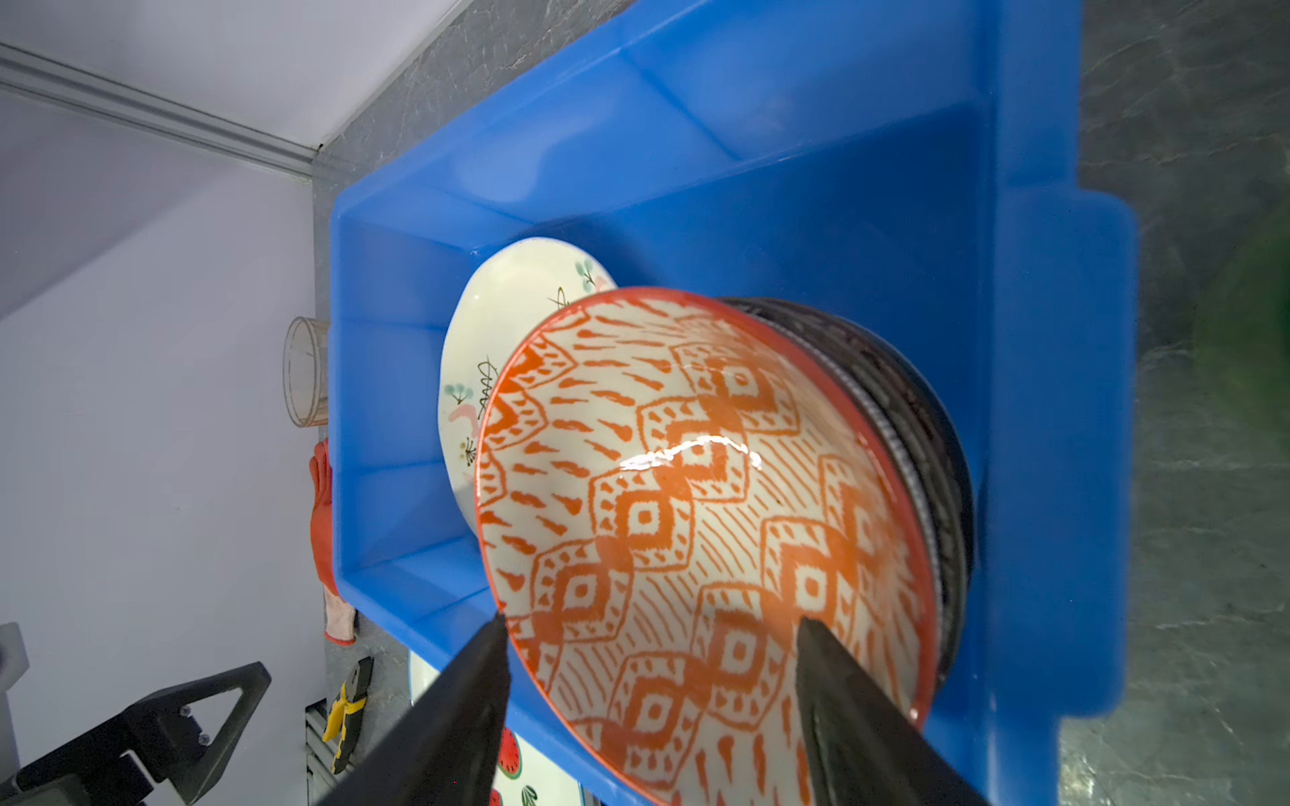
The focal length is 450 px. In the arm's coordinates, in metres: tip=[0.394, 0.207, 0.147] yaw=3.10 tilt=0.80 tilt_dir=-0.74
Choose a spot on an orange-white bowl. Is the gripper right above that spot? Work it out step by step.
Orange-white bowl: at (697, 489)
Spot straight below the gripper: (757, 568)
Error right in the image: about -0.019 m
Error up in the image: about 0.020 m
Image right, in the arm's axes = (cos(yaw), sin(yaw)) = (cos(3.10), sin(3.10)) = (-0.999, 0.042)
Image up, in the arm's axes = (-sin(yaw), cos(yaw)) = (-0.042, -0.999)
Move = error right * image right + error up * image up = -0.019 * (-0.999, 0.042) + 0.020 * (-0.042, -0.999) = (0.018, -0.021) m
Goal = tip + move = (0.394, 0.207) + (0.018, -0.021) = (0.412, 0.186) m
Length of the move = sqrt(0.018^2 + (-0.021)^2) = 0.028 m
Lined up (within 0.02 m)? 0.028 >= 0.02, so no
